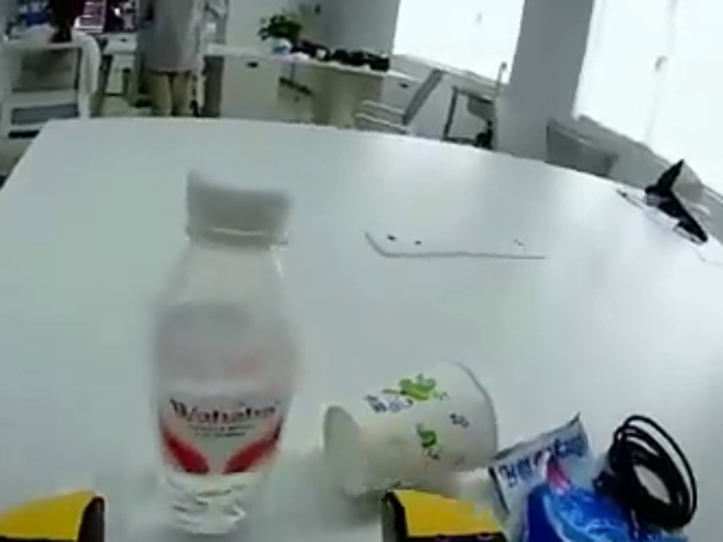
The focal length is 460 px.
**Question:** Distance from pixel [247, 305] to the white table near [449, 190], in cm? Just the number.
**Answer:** 71.7

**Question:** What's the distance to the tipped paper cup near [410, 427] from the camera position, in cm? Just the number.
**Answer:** 22.5

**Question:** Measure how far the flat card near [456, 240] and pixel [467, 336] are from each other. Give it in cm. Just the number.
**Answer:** 21.6

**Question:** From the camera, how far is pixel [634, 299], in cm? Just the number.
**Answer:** 62.3

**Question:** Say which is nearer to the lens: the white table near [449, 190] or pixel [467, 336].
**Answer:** pixel [467, 336]

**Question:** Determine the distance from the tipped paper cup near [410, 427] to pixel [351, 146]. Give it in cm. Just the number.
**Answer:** 76.1

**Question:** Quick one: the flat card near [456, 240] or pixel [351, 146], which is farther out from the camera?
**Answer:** pixel [351, 146]

